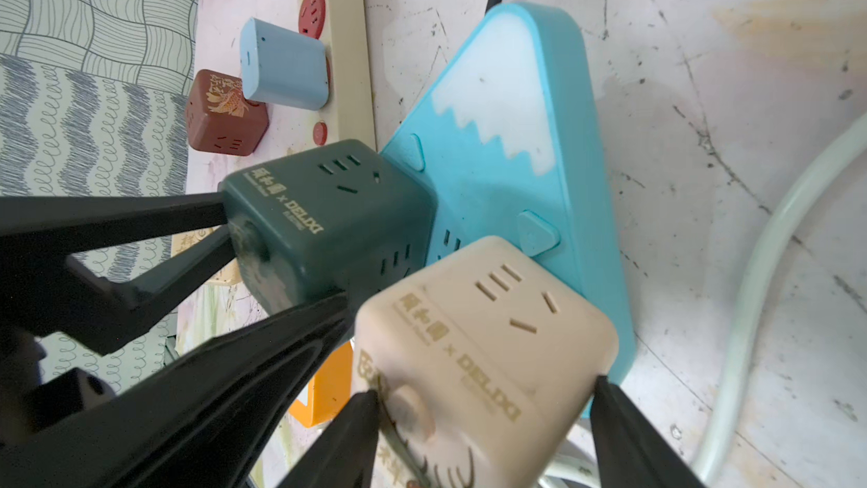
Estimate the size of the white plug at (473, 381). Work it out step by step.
Actual span ≈ 5.5 cm
Opposite edges: (360, 309), (562, 439)
Span in the image = √((562 - 360)² + (439 - 309)²) = 240 px
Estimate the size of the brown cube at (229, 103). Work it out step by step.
Actual span ≈ 7.5 cm
Opposite edges: (218, 152), (236, 77)
Span in the image = √((236 - 218)² + (152 - 77)²) = 77 px
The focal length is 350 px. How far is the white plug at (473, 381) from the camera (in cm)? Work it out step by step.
Distance from the camera = focal length · actual span / span in the image = 350 · 5.5 / 240 = 8.0 cm
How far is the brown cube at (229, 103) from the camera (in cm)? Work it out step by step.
Distance from the camera = focal length · actual span / span in the image = 350 · 7.5 / 77 = 34.1 cm
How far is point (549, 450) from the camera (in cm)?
7.6
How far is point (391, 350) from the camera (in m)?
0.08
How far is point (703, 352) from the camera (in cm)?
12.9
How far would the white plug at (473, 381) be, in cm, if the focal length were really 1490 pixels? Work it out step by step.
Distance from the camera = focal length · actual span / span in the image = 1490 · 5.5 / 240 = 34.1 cm
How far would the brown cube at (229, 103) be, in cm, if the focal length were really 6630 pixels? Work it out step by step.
Distance from the camera = focal length · actual span / span in the image = 6630 · 7.5 / 77 = 645.8 cm
